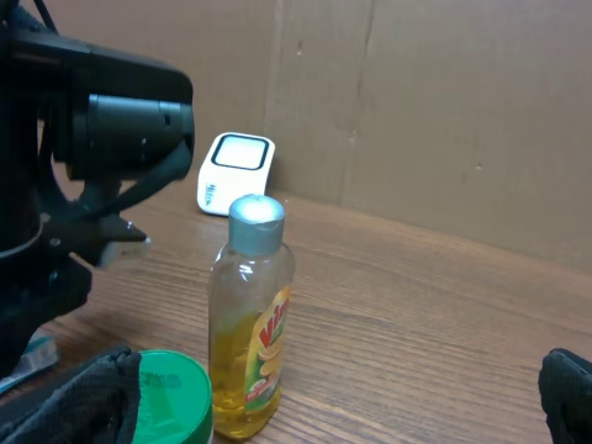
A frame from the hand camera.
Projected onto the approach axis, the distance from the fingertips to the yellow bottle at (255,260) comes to 12.1 cm.
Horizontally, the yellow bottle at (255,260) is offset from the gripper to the left.
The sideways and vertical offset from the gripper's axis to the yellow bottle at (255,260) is 5.2 cm to the left and 4.2 cm down.
